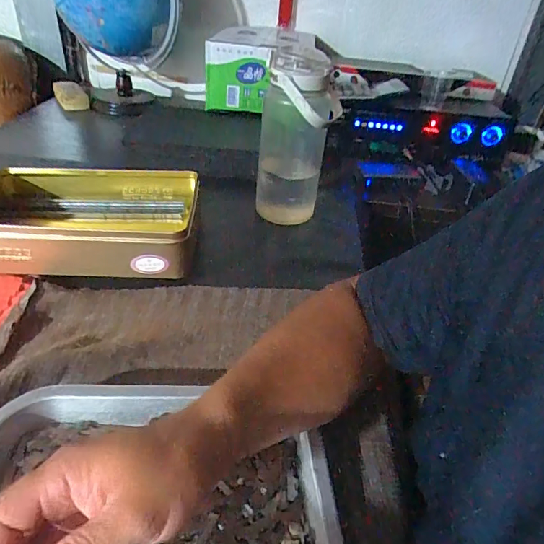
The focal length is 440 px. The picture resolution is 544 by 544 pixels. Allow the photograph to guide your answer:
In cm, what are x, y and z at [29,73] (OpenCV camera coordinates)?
(-74.1, -60.6, 133.8)

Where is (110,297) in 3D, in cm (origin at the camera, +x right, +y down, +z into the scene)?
(-19.7, 3.1, 53.1)

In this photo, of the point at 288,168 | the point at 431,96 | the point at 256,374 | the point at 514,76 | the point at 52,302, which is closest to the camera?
the point at 256,374

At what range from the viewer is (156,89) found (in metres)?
1.477

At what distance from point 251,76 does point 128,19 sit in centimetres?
34.3

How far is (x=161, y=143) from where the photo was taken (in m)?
1.058

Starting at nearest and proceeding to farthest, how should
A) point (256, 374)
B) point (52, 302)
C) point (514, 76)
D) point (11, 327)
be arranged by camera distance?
point (256, 374) → point (11, 327) → point (52, 302) → point (514, 76)

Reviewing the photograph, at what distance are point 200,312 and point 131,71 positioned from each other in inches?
44.36

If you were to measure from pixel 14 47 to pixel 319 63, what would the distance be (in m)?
1.193

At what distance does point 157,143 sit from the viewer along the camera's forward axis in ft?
3.470

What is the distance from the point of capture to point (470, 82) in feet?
3.713

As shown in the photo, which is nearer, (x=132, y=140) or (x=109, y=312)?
(x=109, y=312)

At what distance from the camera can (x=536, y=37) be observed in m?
1.175

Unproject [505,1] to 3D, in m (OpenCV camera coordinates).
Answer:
(0.618, -0.715, 1.158)

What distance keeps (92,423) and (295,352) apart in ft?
0.612

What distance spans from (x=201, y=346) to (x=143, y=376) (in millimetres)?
70

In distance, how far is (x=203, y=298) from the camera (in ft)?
1.766

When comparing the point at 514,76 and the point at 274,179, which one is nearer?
the point at 274,179

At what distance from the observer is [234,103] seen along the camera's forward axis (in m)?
1.091

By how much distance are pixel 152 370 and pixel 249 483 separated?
0.513 ft

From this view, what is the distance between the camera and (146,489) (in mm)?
230

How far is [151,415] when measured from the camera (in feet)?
1.245
